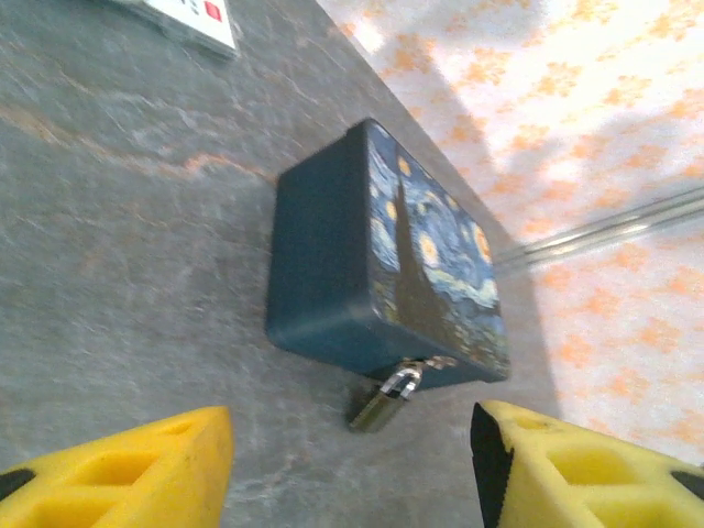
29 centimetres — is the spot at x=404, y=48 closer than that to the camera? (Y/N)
N

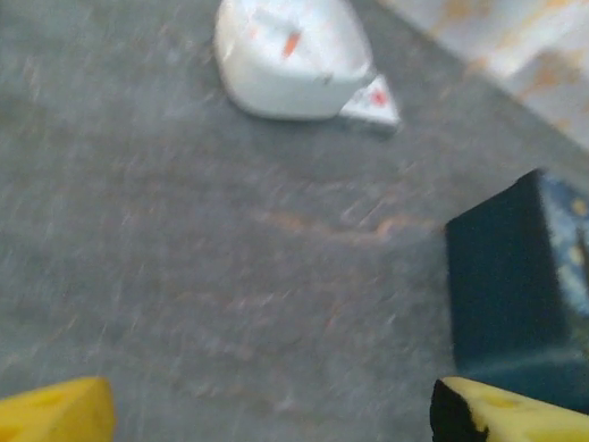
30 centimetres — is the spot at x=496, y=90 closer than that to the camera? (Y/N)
N

